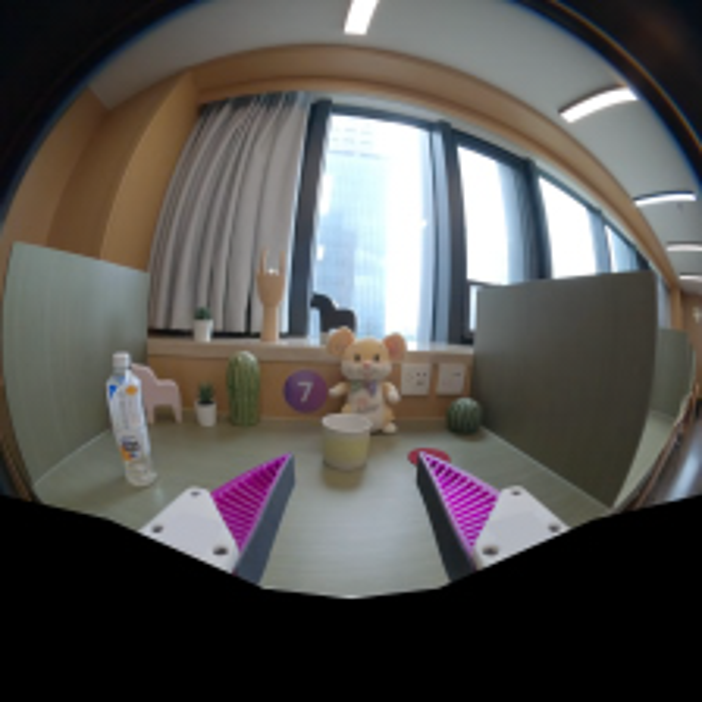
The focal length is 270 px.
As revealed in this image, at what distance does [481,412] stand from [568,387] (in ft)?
0.925

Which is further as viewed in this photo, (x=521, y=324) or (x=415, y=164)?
(x=415, y=164)

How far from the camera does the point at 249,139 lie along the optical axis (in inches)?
35.23

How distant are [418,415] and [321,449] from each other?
0.339m

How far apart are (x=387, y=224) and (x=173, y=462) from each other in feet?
4.630

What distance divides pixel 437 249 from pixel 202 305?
1213 millimetres

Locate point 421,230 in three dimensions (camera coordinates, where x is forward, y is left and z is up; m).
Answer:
(1.409, -0.391, 0.674)

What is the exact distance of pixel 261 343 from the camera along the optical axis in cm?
76.6

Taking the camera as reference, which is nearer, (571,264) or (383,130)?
(383,130)

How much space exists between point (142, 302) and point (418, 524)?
842mm

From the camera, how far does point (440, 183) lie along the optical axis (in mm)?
1307

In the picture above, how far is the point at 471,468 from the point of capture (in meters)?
0.473

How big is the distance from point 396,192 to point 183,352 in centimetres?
133.6

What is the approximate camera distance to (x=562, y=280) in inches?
16.50

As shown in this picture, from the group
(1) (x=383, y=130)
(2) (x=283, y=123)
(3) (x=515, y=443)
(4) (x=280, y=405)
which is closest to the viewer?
(3) (x=515, y=443)

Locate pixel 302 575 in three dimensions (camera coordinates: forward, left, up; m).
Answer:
(0.220, 0.055, -0.249)

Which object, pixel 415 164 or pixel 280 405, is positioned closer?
pixel 280 405

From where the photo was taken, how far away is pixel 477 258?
140.0cm

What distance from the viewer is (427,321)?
1465 millimetres

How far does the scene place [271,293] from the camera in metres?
0.775

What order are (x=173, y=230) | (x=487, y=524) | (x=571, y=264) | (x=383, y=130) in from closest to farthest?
(x=487, y=524) < (x=173, y=230) < (x=383, y=130) < (x=571, y=264)

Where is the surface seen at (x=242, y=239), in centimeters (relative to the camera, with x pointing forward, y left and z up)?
(92.8, 41.5, 42.0)

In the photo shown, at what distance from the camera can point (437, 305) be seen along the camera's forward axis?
1417 mm
